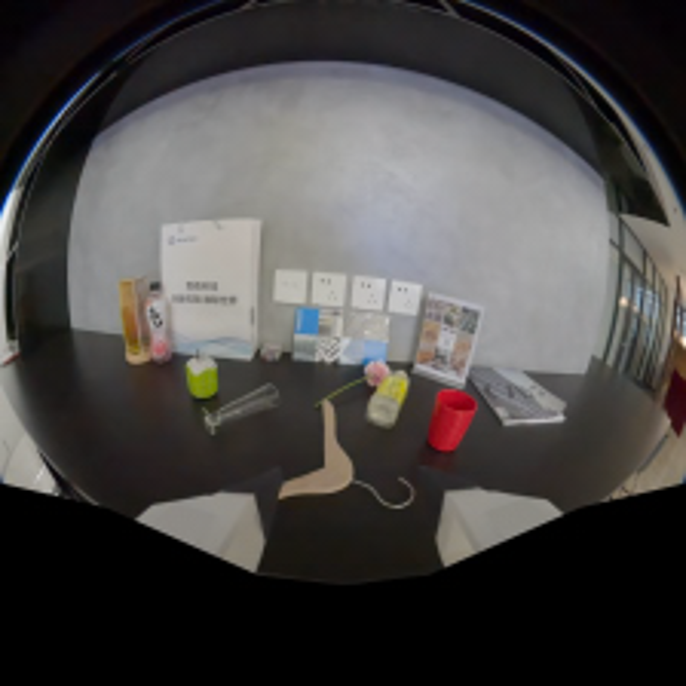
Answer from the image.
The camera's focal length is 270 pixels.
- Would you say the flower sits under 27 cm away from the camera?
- No.
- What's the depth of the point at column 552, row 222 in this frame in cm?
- About 59.9 cm.
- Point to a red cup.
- column 451, row 418
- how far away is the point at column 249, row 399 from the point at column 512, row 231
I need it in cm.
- About 83.1 cm.
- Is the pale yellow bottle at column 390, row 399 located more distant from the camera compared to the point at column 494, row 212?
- No.
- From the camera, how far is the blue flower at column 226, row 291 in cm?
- I'd need a view that shows the blue flower, and this one doesn't.
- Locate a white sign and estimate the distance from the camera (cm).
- column 212, row 286, 57.9 cm
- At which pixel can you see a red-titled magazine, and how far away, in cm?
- I can't answer that: there isn't a red-titled magazine in the photo.
